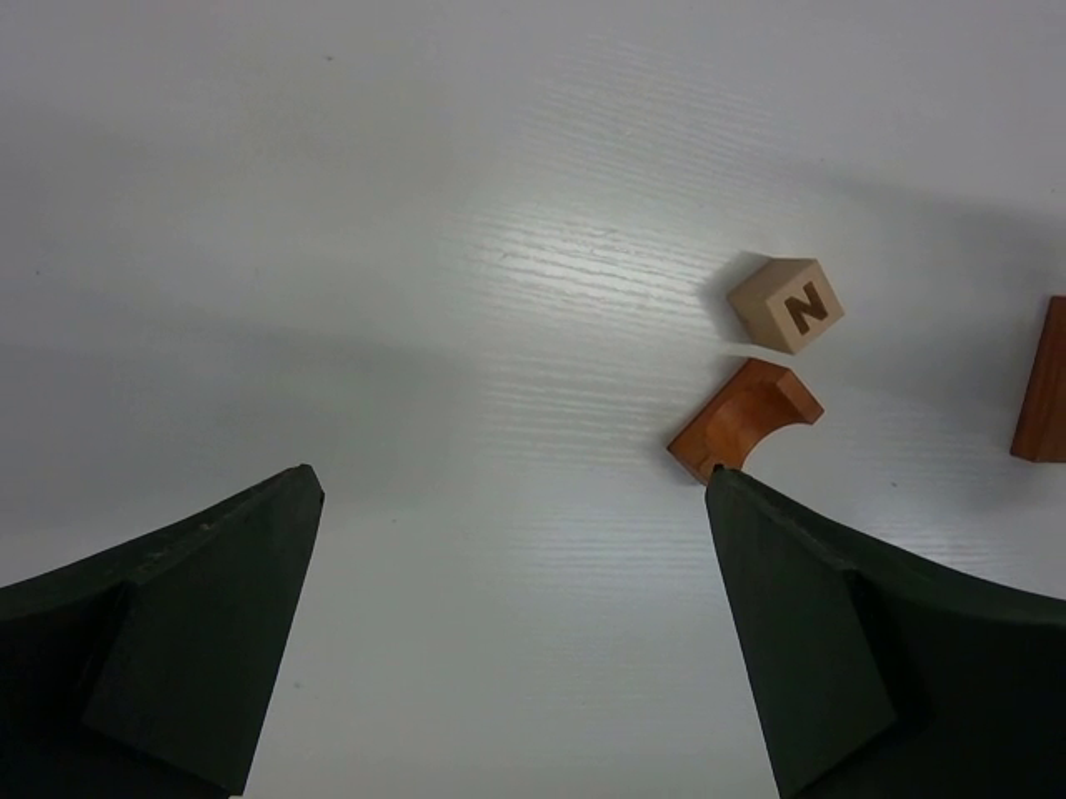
Q1. Tell me the width of the plain tan cube in the real world. Give it in meters.
A1. 0.040

Q2. How much distance separates the camera from the plain tan cube, in meters?
A2. 0.272

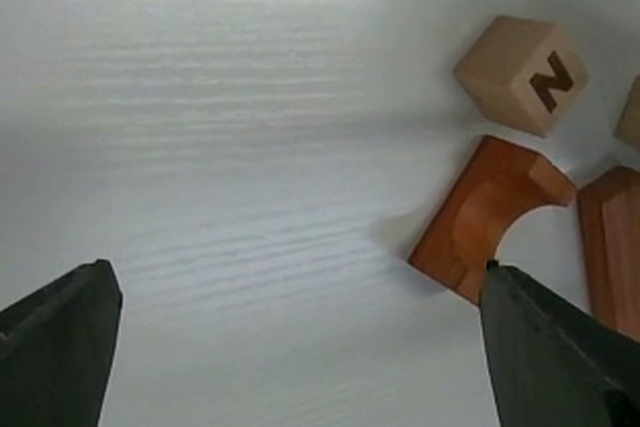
Q3. Tell me the width of the small cube @ (524, 74) in the real world. Give it in meters.
A3. 0.040

Q4. How much distance separates the camera from the small cube @ (524, 74), in meters?
A4. 0.276

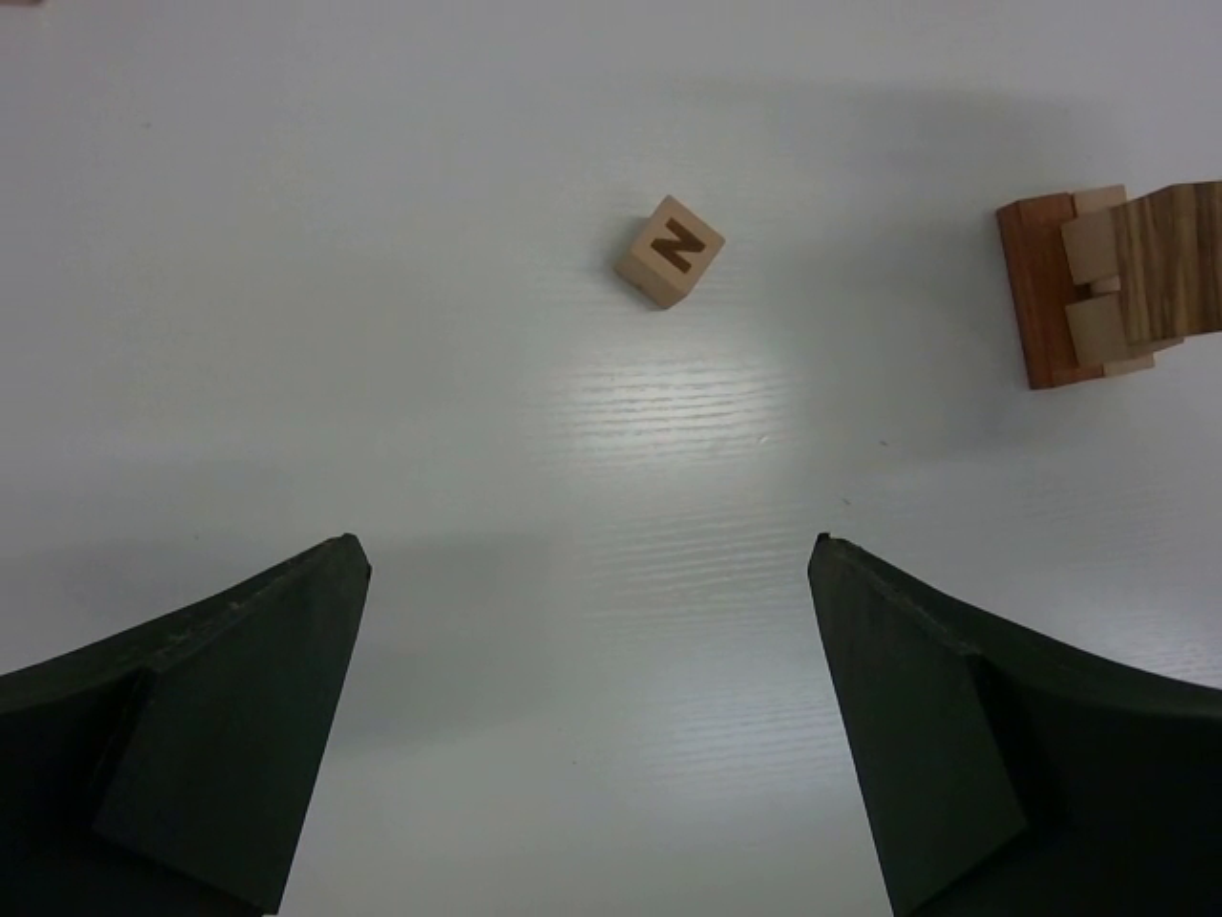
Q5. Tell me the width of the tan cube @ (676, 247) in the real world. Give it in meters.
A5. 0.029

Q6. How much distance separates the camera from the tan cube @ (676, 247), in meters?
A6. 0.297

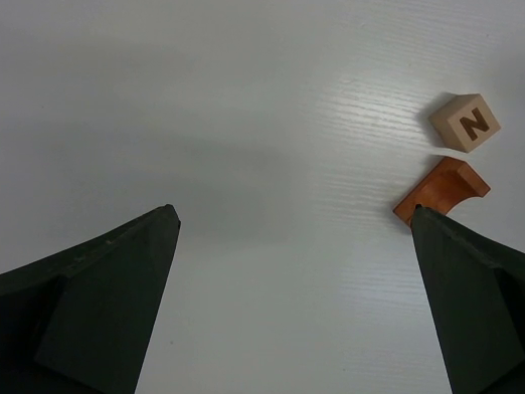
Q7. How much distance separates the camera from the small cube, in meters?
A7. 0.267

